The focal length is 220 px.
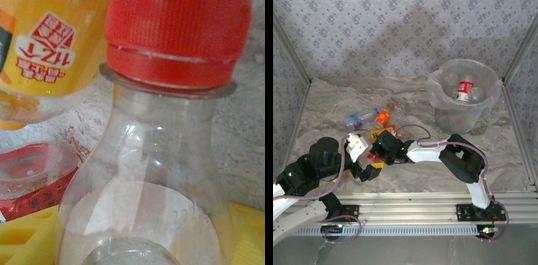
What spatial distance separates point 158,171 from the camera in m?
0.067

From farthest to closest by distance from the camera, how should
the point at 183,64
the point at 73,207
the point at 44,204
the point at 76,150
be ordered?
the point at 76,150 > the point at 44,204 > the point at 73,207 > the point at 183,64

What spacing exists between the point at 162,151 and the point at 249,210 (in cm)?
4.3

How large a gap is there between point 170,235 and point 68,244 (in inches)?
1.29

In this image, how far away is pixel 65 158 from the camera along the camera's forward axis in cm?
16.1

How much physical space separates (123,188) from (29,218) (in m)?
0.039

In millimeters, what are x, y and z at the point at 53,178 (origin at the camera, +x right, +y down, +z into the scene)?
(-52, 30, 144)

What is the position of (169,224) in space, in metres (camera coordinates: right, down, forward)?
(0.011, 0.027, 0.062)

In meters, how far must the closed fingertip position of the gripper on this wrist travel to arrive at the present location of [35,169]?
0.091

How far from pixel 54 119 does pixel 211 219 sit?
0.150 meters

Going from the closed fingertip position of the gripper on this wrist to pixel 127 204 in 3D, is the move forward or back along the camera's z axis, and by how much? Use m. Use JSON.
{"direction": "back", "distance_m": 0.029}

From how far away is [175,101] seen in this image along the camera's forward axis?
6.0 cm

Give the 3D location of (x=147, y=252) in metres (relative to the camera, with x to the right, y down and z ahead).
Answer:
(0.004, 0.034, 0.060)

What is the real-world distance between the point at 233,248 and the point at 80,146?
0.408ft

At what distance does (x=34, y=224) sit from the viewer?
0.074 metres

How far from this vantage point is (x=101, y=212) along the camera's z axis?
0.217ft

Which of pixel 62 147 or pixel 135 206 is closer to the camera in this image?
pixel 135 206

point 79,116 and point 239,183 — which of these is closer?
point 239,183

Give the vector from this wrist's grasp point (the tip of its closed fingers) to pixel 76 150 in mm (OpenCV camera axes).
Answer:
(-49, -21, 79)

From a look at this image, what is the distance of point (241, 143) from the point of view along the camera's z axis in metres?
0.076

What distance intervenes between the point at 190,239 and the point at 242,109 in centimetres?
4.6

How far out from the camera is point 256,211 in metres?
0.078

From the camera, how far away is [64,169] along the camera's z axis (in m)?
0.151

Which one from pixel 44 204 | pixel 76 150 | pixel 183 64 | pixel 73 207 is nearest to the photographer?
pixel 183 64

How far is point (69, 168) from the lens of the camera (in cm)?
15.3

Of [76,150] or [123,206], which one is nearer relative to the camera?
[123,206]

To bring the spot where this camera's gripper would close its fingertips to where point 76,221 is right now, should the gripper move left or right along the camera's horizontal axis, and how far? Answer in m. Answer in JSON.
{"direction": "left", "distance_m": 0.023}
